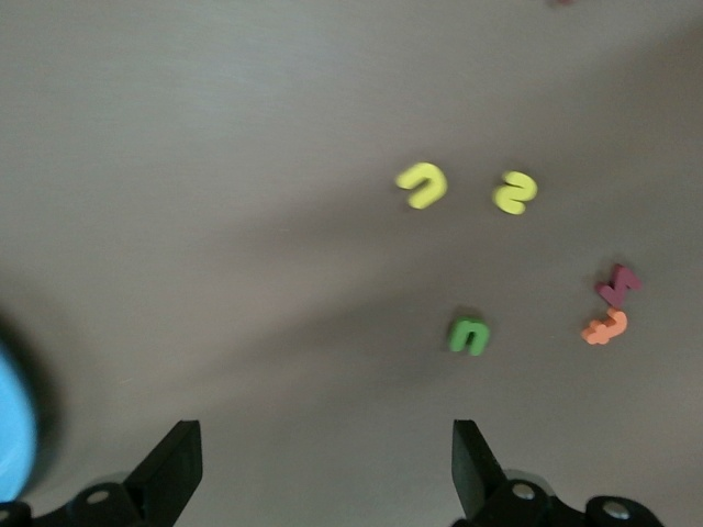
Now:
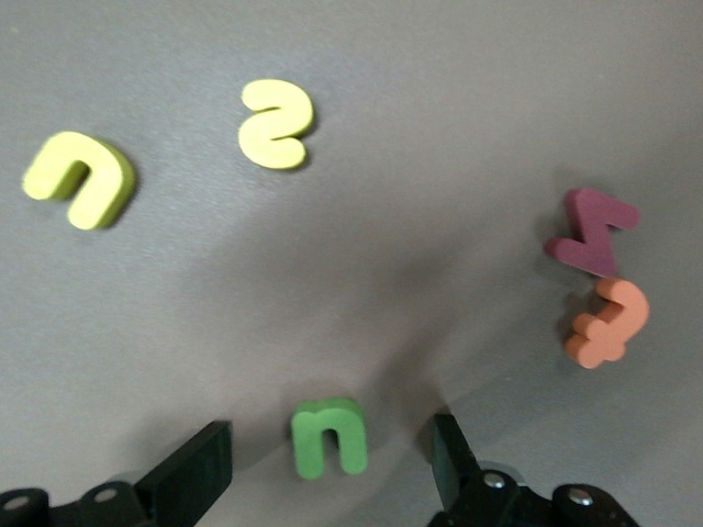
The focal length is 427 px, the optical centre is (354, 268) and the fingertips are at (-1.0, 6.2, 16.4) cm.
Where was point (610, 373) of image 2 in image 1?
[598, 349]
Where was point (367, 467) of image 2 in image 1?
[480, 353]
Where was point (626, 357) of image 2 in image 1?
[608, 344]
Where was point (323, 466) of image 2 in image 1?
[463, 347]
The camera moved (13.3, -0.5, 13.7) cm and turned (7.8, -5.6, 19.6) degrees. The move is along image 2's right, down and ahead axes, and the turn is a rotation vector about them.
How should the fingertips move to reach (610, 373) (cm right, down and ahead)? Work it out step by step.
In image 1: (598, 349)
Lens distortion: small
Corrected for the turn = (598, 349) rotated by (-7.8, 5.6, -19.6) degrees = (688, 314)
Disparity in x = 688 − 610 = 78 px
Pixels from centre = 688 − 354 = 334 px
Depth = (focal length × move right − pixels from centre × move ahead) ÷ disparity = (427 × 13.3 − 334 × 13.7) ÷ 78 = (5679.1 − 4575.8) ÷ 78 = 1103.3 ÷ 78 = 14.1 cm
Right of the camera = (x − centre x) × depth ÷ focal length = (610 − 354) × 14.1 ÷ 427 = 8.5 cm
Down from the camera = (y − centre y) × depth ÷ focal length = (373 − 268) × 14.1 ÷ 427 = 3.5 cm
Offset = (right, down, depth) − fingertips = (8.5, 3.5, 14.1) − (-1.0, 6.2, 16.4) = (9.5, -2.7, -2.3) cm
Between the fingers? no
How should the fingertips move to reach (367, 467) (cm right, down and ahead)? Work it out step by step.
In image 1: (480, 353)
Lens distortion: small
Corrected for the turn = (480, 353) rotated by (-7.8, 5.6, -19.6) degrees = (564, 360)
Disparity in x = 564 − 367 = 197 px
Pixels from centre = 564 − 354 = 210 px
Depth = (focal length × move right − pixels from centre × move ahead) ÷ disparity = (427 × 13.3 − 210 × 13.7) ÷ 197 = (5679.1 − 2877) ÷ 197 = 2802.1 ÷ 197 = 14.2 cm
Right of the camera = (x − centre x) × depth ÷ focal length = (367 − 354) × 14.2 ÷ 427 = 0.4 cm
Down from the camera = (y − centre y) × depth ÷ focal length = (467 − 268) × 14.2 ÷ 427 = 6.6 cm
Offset = (right, down, depth) − fingertips = (0.4, 6.6, 14.2) − (-1.0, 6.2, 16.4) = (1.4, 0.4, -2.2) cm
Between the fingers? yes
